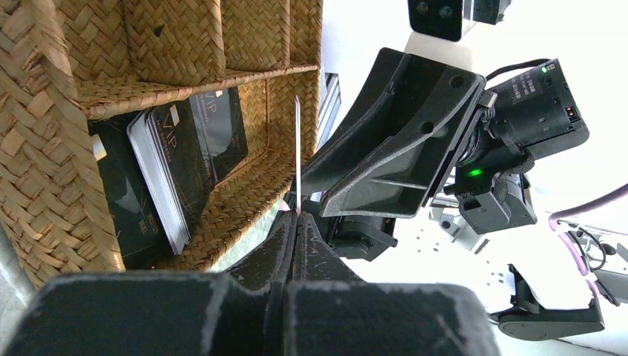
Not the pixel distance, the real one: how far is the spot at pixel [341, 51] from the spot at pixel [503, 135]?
~380 mm
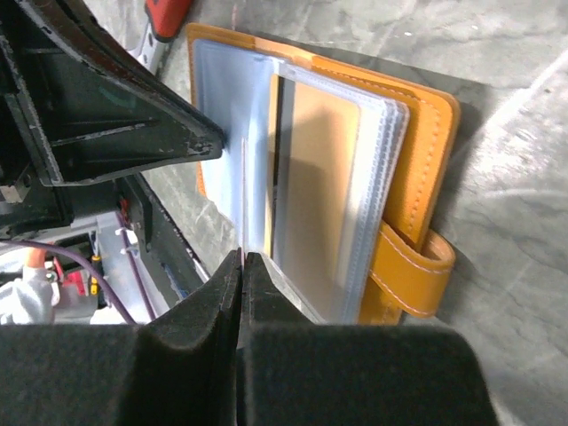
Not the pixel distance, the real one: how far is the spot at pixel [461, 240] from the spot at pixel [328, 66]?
~69 mm
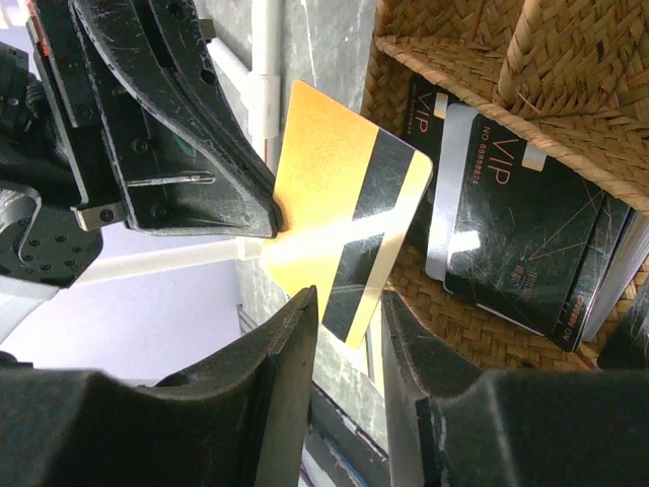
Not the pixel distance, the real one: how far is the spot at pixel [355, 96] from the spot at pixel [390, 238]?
~230 mm
